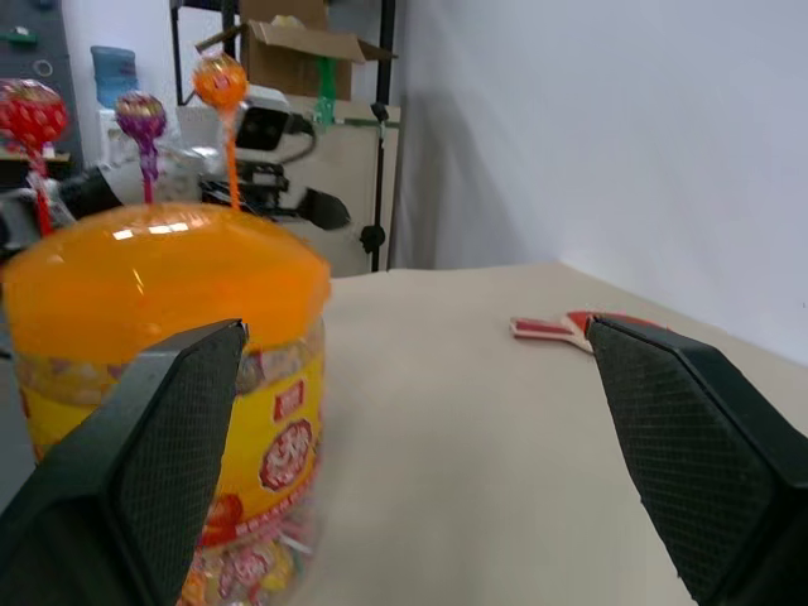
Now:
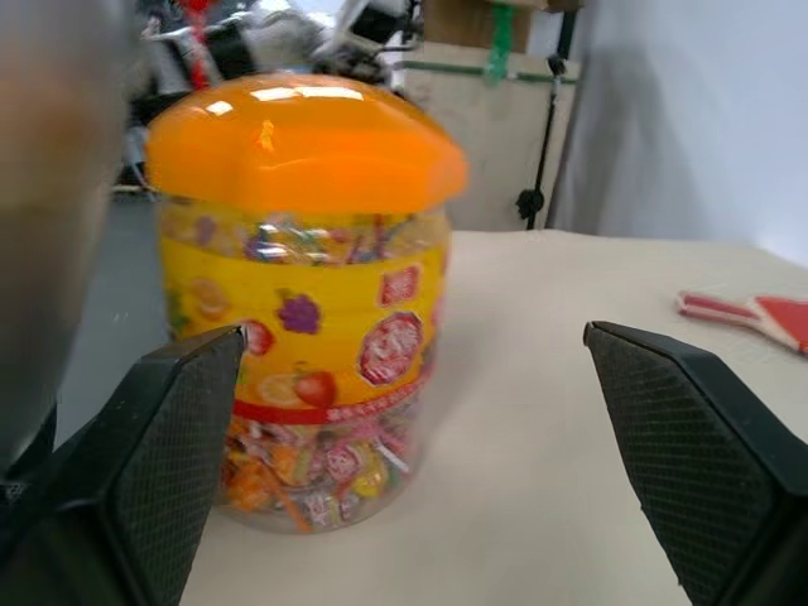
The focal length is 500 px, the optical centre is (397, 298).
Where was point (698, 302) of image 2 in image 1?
[526, 325]
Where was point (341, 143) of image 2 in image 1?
[223, 288]
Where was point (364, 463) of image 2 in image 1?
[271, 561]
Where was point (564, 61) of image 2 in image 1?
[386, 107]
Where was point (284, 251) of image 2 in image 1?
hidden
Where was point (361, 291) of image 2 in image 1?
[256, 414]
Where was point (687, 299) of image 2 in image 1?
[517, 324]
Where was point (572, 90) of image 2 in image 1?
[396, 133]
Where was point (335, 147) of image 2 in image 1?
[218, 293]
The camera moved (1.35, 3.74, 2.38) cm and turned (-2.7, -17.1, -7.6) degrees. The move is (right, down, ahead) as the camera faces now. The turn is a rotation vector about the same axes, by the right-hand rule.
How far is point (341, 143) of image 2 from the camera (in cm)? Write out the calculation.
Match in image 1: (223, 288)
Lens distortion: small
Without the rotation = (223, 288) rotated by (2.7, 17.1, 7.6) degrees = (382, 253)
Shift in y = 253 - 143 = 110 px
Pixels from centre = 253 - 298 = -45 px
Depth = (focal length * move down - pixels from centre * move ahead) / shift = (500 * 3.74 - (-45) * 2.38) / 110 = (1870 - (-107.1)) / 110 = 1977.1 / 110 = 18.0 cm
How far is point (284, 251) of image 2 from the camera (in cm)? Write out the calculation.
Match in image 1: hidden, so can't triangulate
Depth ~ 18.3 cm
